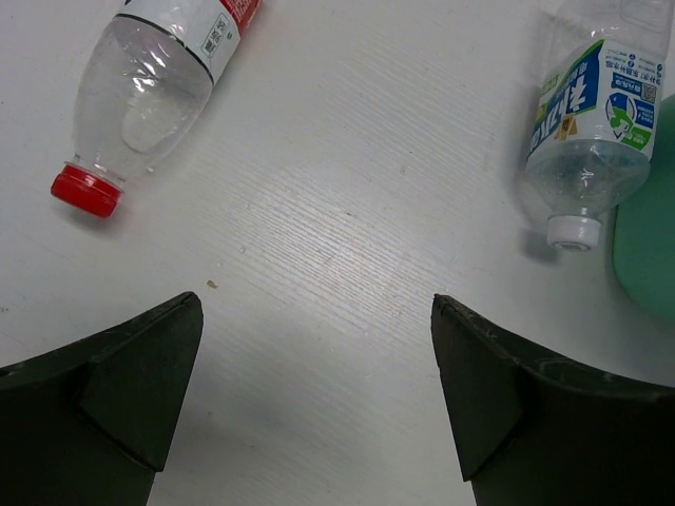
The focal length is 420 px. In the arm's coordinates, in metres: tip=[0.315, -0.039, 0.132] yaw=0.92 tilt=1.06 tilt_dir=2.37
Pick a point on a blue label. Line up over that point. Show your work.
Blue label: pixel (596, 116)
Spot straight below the gripper: (282, 313)
Error right in the picture ~ 0.183 m
Error up in the picture ~ 0.120 m
Picture right, in the arm's axes = (cos(yaw), sin(yaw)) = (cos(0.92), sin(0.92)) = (0.606, 0.796)
Picture up, in the arm's axes = (-sin(yaw), cos(yaw)) = (-0.796, 0.606)
Move = error right * picture right + error up * picture up = 0.183 * (0.606, 0.796) + 0.120 * (-0.796, 0.606) = (0.015, 0.218) m
Target = tip + move = (0.315, -0.039) + (0.015, 0.218) = (0.330, 0.179) m
Length of the move = sqrt(0.015**2 + 0.218**2) = 0.219 m
Lined up to begin with (within 0.02 m)? 0.219 >= 0.02, so no
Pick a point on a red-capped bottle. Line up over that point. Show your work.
Red-capped bottle: pixel (158, 90)
Spot straight below the gripper: (282, 313)
Error right in the picture ~ -0.076 m
Error up in the picture ~ 0.122 m
Picture right, in the arm's axes = (cos(yaw), sin(yaw)) = (cos(0.92), sin(0.92)) = (0.606, 0.796)
Picture up, in the arm's axes = (-sin(yaw), cos(yaw)) = (-0.796, 0.606)
Move = error right * picture right + error up * picture up = -0.076 * (0.606, 0.796) + 0.122 * (-0.796, 0.606) = (-0.143, 0.013) m
Target = tip + move = (0.315, -0.039) + (-0.143, 0.013) = (0.172, -0.026) m
Length of the move = sqrt((-0.143)**2 + 0.013**2) = 0.144 m
Lined up to begin with (within 0.02 m)? 0.144 >= 0.02, so no
